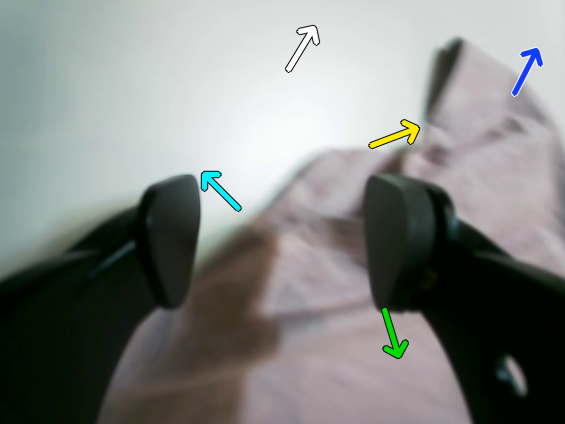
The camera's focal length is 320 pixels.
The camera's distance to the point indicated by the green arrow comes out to nineteen centimetres.
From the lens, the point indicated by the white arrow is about eighteen centimetres away.
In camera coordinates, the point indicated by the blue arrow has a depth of twenty-six centimetres.
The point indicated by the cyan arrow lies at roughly sixteen centimetres from the camera.
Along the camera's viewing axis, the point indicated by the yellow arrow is twenty-one centimetres out.
